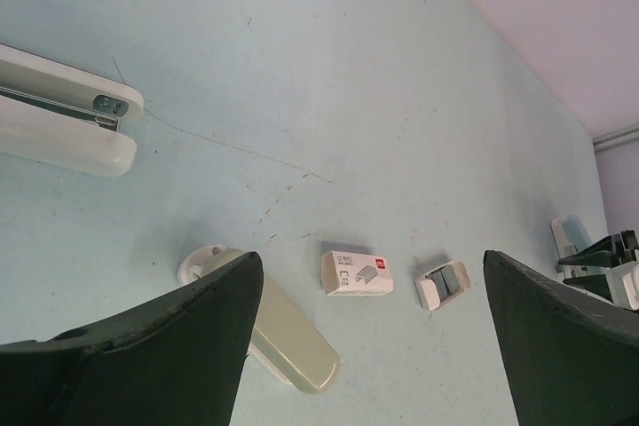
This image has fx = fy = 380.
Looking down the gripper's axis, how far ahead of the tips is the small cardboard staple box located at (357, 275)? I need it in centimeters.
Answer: Around 6.4 cm
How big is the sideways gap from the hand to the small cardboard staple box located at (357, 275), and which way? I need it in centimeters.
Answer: Left 1.3 cm
